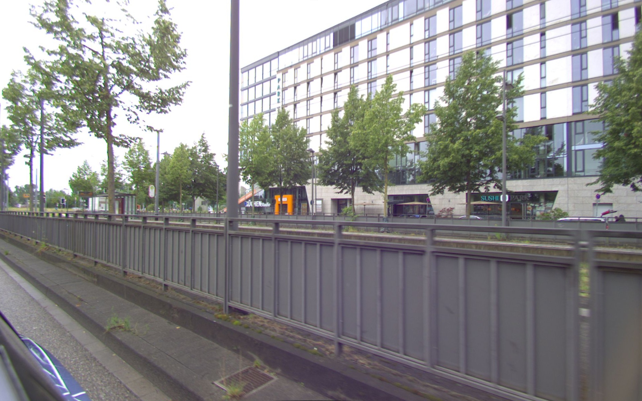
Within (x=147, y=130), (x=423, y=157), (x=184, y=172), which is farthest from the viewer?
(x=184, y=172)

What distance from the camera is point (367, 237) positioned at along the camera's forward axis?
13230 mm

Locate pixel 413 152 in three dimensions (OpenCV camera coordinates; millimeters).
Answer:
(4615, -2187, 15865)

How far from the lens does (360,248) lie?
1191 cm

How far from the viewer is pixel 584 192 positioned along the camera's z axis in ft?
99.0

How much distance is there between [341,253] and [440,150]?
15.8 m

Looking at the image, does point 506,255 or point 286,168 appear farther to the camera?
point 286,168

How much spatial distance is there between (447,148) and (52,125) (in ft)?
74.7

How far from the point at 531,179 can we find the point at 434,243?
27.7 meters

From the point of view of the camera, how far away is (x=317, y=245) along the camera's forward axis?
43.4ft

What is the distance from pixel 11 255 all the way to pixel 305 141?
99.2 ft

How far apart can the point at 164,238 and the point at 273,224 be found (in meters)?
7.28

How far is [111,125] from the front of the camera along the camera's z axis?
7117mm

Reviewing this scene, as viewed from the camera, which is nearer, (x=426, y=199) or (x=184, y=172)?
(x=184, y=172)

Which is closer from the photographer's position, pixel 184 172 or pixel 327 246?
pixel 327 246

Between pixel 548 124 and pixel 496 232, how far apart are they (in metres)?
26.4

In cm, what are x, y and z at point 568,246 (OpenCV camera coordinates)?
(706, 129, 933)

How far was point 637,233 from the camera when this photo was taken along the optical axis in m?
10.3

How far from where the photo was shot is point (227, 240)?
14.9 meters

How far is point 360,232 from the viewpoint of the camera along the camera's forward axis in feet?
53.6

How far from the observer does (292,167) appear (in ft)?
116

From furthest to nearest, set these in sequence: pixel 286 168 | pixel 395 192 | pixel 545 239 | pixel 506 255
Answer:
pixel 395 192, pixel 286 168, pixel 545 239, pixel 506 255

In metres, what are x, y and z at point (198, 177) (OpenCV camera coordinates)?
(-17.16, -3.10, 48.69)
